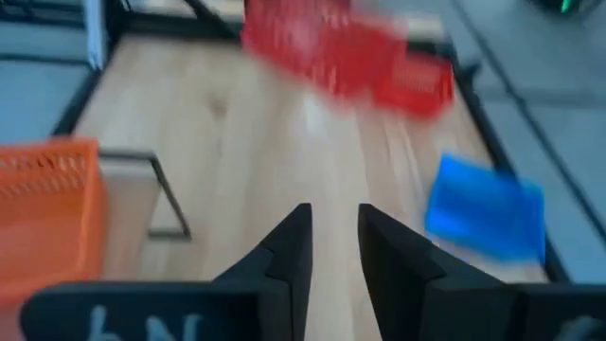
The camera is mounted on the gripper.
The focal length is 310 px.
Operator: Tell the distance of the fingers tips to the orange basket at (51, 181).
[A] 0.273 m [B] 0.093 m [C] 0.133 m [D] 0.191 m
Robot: [A] 0.273 m
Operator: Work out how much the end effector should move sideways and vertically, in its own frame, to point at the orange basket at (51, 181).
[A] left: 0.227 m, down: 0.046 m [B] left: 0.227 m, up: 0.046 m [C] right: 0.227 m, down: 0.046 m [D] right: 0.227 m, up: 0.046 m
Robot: [A] left: 0.227 m, down: 0.046 m
